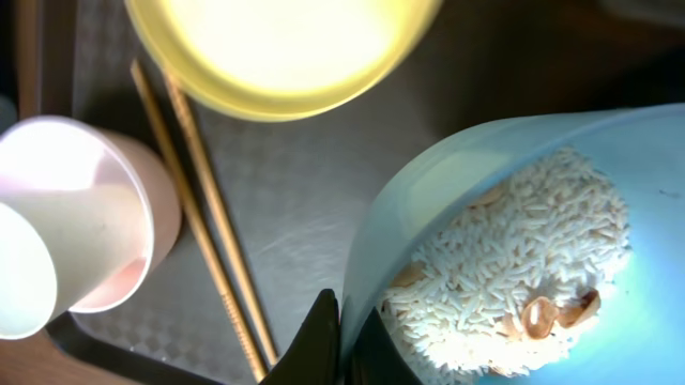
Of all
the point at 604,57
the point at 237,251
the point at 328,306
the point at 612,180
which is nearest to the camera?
the point at 328,306

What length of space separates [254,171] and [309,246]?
2.45 inches

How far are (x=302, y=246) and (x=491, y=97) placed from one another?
149mm

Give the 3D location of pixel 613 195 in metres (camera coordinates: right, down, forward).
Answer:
(0.097, 0.001, 0.122)

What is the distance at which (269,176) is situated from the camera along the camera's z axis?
0.23m

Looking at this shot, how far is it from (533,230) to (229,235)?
0.618 feet

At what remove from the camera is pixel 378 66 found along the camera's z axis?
19.5 cm

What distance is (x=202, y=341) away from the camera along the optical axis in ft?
0.87

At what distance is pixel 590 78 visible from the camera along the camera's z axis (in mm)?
187

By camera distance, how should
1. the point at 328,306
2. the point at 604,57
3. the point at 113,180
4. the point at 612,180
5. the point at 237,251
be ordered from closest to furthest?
the point at 328,306
the point at 612,180
the point at 604,57
the point at 113,180
the point at 237,251

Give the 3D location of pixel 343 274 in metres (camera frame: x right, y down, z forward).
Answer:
(0.002, 0.056, 0.233)

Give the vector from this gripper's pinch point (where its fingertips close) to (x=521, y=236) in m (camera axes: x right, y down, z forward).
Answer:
(0.065, -0.018, 0.029)

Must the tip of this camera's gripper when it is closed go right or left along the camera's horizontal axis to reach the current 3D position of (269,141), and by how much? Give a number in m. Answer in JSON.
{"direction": "left", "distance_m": 0.045}

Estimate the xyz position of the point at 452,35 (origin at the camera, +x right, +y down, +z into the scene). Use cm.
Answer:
(6.4, -8.8, 19.5)

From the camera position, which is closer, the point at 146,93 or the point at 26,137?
the point at 26,137

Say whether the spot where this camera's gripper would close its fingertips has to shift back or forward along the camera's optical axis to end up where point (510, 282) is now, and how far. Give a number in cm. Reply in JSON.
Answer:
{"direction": "forward", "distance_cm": 3.1}

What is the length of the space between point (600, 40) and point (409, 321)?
18.0 cm

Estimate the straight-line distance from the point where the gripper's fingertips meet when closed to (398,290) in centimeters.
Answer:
3.4

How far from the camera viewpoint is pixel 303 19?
0.20 m

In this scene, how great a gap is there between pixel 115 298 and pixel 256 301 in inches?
3.45

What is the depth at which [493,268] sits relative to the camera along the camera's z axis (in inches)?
4.91

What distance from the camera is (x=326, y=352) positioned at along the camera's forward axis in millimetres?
64

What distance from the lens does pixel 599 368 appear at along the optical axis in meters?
0.13

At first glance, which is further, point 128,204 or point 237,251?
point 237,251

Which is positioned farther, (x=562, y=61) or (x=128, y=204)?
(x=128, y=204)

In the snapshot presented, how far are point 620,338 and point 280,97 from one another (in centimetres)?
19.9

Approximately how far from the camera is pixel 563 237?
0.407 feet
